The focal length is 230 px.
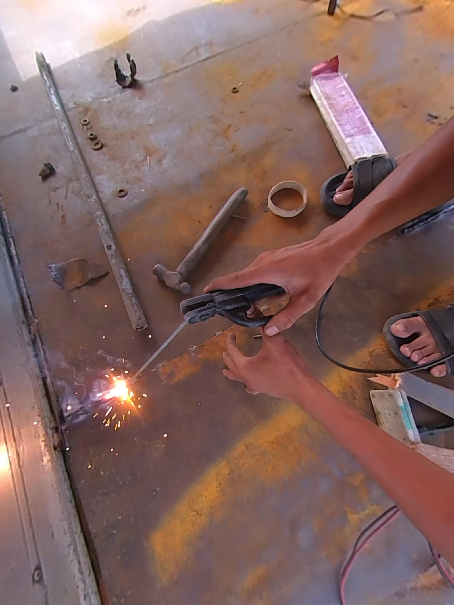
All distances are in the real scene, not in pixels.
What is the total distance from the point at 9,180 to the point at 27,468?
66.0 centimetres

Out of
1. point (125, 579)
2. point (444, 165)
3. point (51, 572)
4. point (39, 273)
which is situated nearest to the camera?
point (444, 165)

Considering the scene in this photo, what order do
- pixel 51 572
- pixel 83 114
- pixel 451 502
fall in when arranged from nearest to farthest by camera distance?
pixel 451 502
pixel 51 572
pixel 83 114

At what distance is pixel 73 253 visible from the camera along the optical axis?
19.63 inches

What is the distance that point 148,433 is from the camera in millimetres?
385

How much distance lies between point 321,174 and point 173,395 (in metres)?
0.596

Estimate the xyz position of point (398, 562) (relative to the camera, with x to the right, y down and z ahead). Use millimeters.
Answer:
(243, 369, 326)

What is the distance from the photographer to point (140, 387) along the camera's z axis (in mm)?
406

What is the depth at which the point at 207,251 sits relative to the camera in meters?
0.487

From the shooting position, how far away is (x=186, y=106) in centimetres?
63.8

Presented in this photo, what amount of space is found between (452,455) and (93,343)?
59.7 centimetres

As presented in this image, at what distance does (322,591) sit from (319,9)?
1.497 meters

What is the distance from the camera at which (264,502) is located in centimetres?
34.7

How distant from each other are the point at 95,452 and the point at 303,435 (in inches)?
13.55

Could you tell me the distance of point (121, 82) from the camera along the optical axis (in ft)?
2.188

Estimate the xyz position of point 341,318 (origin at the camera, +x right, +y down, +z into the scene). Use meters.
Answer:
(0.219, 0.031, 0.441)

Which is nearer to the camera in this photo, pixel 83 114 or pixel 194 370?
pixel 194 370

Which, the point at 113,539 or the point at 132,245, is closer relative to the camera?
the point at 113,539

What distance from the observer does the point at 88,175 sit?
21.42 inches

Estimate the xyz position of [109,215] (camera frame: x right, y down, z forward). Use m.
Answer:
(-0.276, -0.204, 0.533)

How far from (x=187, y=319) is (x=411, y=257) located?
0.485 meters

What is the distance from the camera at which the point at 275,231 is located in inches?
20.25

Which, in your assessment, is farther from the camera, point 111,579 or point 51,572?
point 111,579
